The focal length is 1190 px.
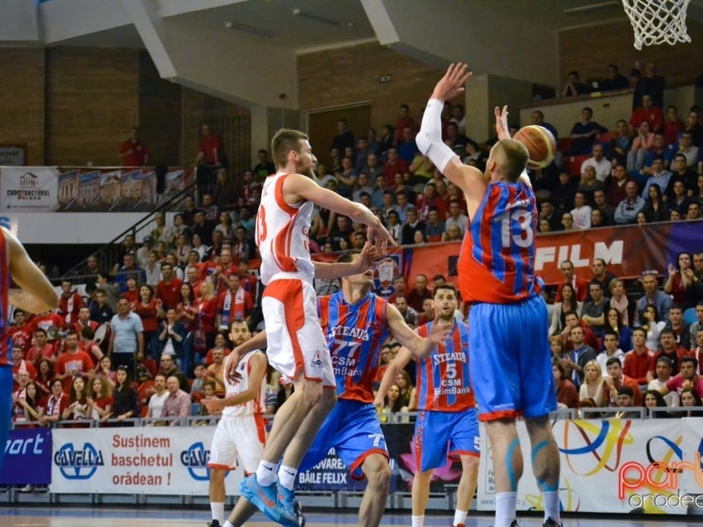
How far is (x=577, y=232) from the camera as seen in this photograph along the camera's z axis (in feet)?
58.4

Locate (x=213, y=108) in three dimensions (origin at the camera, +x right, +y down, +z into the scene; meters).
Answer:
(-3.64, -4.08, 31.23)

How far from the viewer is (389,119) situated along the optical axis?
28370 millimetres

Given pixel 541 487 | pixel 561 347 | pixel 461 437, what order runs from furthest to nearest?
pixel 561 347 → pixel 461 437 → pixel 541 487

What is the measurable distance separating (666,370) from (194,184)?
631 inches

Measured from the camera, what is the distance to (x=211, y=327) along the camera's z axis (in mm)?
20610

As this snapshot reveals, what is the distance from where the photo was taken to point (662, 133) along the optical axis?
1993 cm

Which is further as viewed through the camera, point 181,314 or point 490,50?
point 490,50

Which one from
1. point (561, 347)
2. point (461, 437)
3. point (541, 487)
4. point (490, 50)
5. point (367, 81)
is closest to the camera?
point (541, 487)

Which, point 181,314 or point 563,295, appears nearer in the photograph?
point 563,295

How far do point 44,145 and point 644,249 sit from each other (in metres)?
18.3

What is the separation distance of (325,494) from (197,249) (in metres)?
9.02

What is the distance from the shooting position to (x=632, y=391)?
13.9 meters

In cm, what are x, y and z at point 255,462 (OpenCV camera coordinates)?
(-98, 205, 1223)

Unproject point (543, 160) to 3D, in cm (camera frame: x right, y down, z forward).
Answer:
(125, -67, 774)

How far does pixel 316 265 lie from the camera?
845 centimetres

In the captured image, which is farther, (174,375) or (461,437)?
(174,375)

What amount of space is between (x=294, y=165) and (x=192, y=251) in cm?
1575

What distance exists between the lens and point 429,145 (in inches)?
290

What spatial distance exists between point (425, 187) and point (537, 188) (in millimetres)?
2028

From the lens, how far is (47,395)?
66.3 ft

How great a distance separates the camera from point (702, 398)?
13692 mm

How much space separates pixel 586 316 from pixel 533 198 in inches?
357
